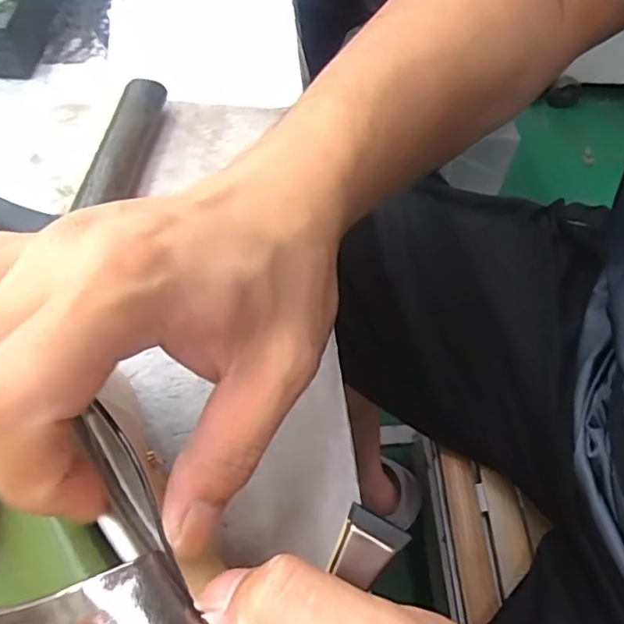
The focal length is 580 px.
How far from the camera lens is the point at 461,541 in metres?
0.500

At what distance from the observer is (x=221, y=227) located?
17.8 cm

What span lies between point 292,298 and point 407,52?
0.137 m

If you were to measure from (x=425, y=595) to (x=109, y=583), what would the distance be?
0.730m

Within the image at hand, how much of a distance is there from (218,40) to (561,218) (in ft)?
1.076

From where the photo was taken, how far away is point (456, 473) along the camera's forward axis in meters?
0.531

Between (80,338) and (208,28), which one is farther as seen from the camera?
(208,28)

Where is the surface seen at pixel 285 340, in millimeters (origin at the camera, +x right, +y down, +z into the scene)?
(-7, 9, 183)

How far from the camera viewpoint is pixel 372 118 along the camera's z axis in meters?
0.229

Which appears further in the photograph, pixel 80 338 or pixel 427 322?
pixel 427 322

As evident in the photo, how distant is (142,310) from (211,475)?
56 millimetres

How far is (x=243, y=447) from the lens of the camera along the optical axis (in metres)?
0.180

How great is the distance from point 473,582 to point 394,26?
0.428 m

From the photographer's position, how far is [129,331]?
155 mm

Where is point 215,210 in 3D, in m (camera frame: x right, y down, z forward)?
(-0.029, -0.032, 0.185)

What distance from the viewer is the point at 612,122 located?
140.0 cm

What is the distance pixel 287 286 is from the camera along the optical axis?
0.609ft

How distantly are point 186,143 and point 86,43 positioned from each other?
4.62 inches

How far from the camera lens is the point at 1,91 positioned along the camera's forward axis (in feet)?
1.230

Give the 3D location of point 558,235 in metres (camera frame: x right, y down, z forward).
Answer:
(0.201, -0.062, 0.454)
